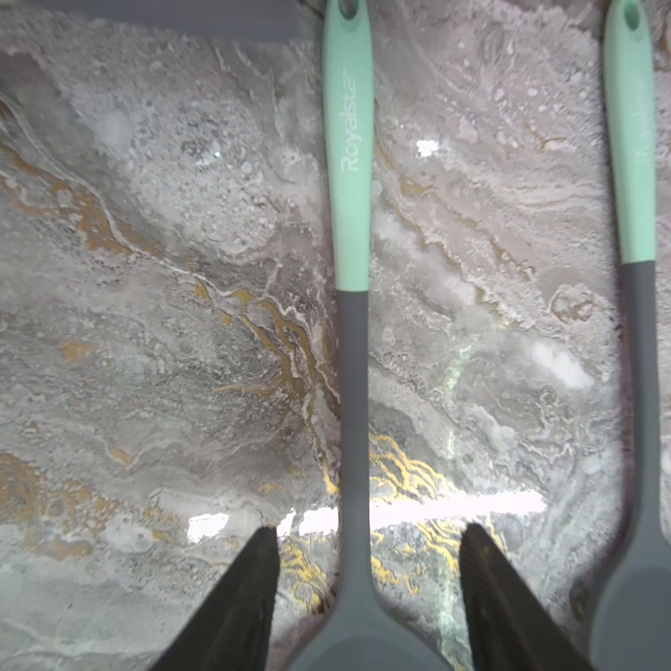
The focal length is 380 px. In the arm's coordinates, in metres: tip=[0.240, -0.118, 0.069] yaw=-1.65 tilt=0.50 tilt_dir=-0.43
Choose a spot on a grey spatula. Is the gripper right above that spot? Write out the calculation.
Grey spatula: pixel (667, 620)
Spot straight below the gripper: (346, 468)
Offset right in the image: about 0.143 m
Offset up in the image: about -0.071 m
Image right, in the arm's axes = (cos(yaw), sin(yaw)) = (cos(-1.65), sin(-1.65)) = (-0.079, -0.997)
Image up, in the arm's axes = (-sin(yaw), cos(yaw)) = (0.997, -0.079)
Move = offset right * image right + offset up * image up = 0.143 * (-0.079, -0.997) + (-0.071) * (0.997, -0.079) = (-0.082, -0.137) m
Target = tip + move = (0.240, -0.118) + (-0.082, -0.137) = (0.158, -0.255) m
Distance to move = sqrt((-0.082)^2 + (-0.137)^2) = 0.160 m
Lined up (within 0.02 m)? 0.160 >= 0.02, so no
